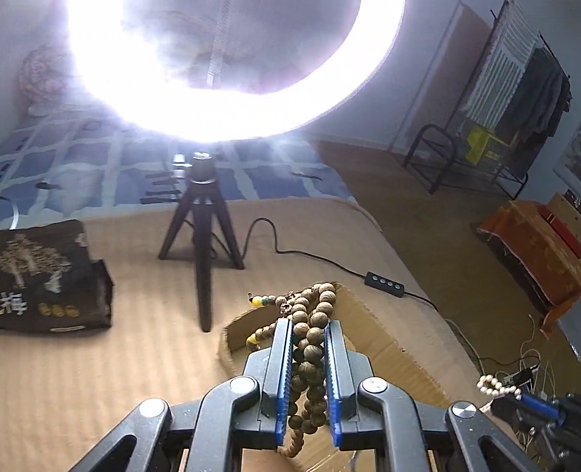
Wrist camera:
camera range to the surface at (x=321, y=356):
10.0 cm.
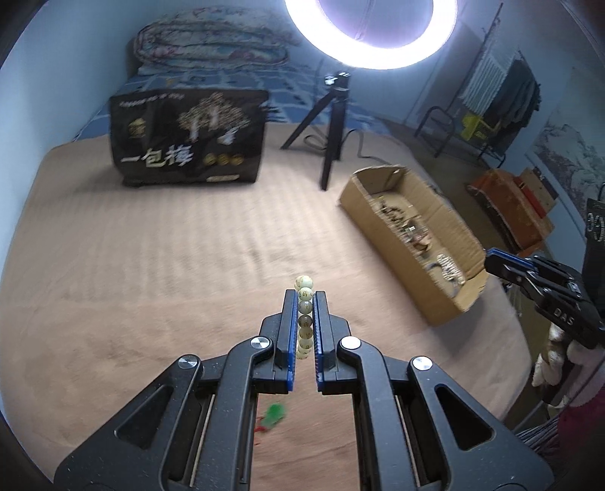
camera range to the surface at (x=268, y=131):
46.8 cm.
